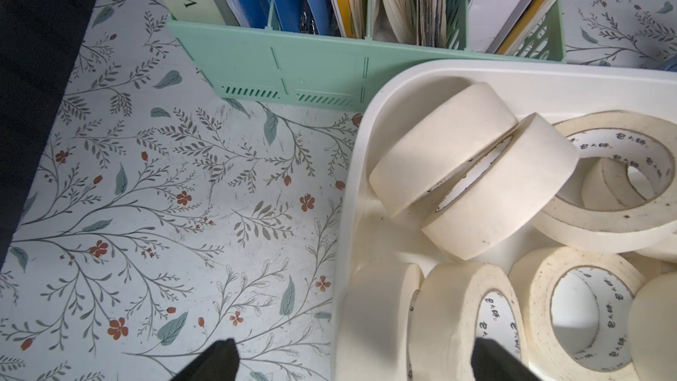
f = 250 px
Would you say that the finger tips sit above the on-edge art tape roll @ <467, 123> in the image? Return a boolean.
False.
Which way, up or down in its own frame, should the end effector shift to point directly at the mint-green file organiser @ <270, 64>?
Up.
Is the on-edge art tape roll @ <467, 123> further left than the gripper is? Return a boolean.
False
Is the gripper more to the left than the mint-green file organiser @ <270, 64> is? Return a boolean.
False
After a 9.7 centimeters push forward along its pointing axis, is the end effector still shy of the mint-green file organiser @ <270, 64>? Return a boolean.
True
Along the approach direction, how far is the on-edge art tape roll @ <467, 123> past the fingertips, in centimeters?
Around 9.9 centimeters.
